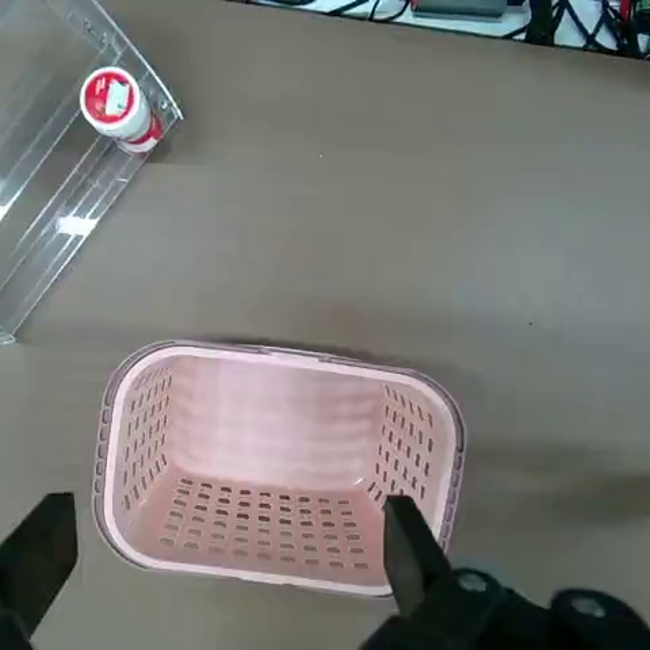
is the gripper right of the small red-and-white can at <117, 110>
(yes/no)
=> Yes
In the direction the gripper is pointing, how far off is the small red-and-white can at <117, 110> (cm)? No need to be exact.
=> 33 cm
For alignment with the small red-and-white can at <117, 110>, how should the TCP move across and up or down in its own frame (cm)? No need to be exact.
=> 12 cm to the left and 20 cm up
